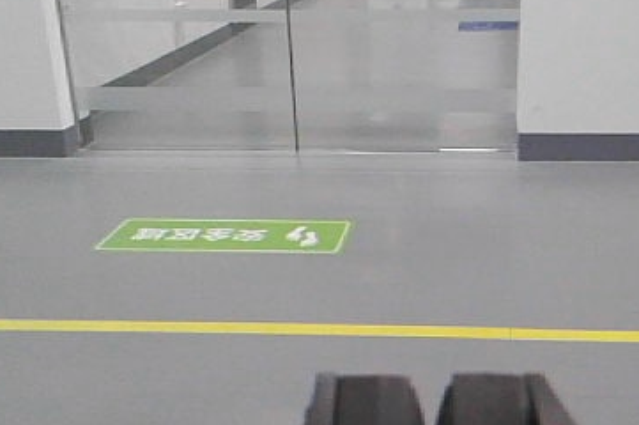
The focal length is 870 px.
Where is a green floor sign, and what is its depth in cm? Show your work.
Pixel: (137, 236)
Edge pixels: (110, 234), (346, 236)
Size in pixels = √((346 - 110)² + (236 - 234)²) = 236 px
Physical size ≈ 76.3 cm
Distance from the camera = focal length × physical size / size in pixels = 870 × 76.3 / 236 = 281.3 cm
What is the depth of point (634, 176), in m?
3.282
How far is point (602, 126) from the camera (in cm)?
346.8
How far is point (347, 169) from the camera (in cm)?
340.6
